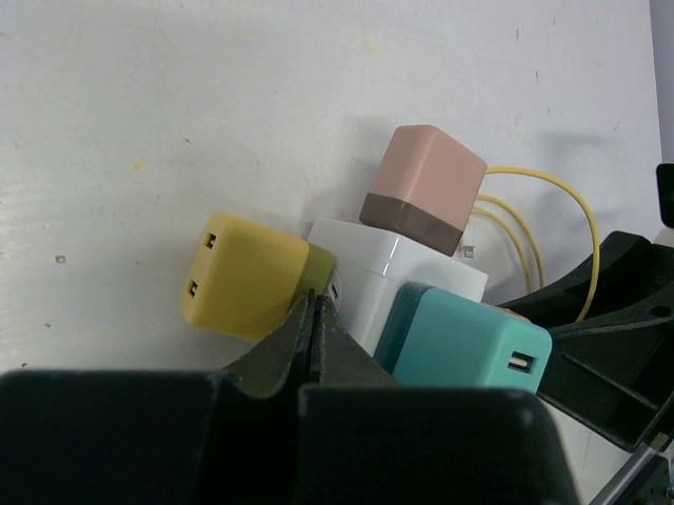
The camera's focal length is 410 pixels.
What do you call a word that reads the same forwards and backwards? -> Such a word is called a palindrome.
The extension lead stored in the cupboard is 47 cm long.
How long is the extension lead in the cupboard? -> The extension lead is 47 cm long.
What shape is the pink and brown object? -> It is a rounded block, roughly like a cube.
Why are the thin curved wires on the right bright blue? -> They aren't blue; they're yellow.
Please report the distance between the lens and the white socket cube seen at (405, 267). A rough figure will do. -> approx. 15 cm
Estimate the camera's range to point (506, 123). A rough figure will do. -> approx. 30 cm
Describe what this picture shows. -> A close-up view shows several colourful blocks with rounded edges clustered on a pale, speckled surface, with thin wires and black parts nearby.
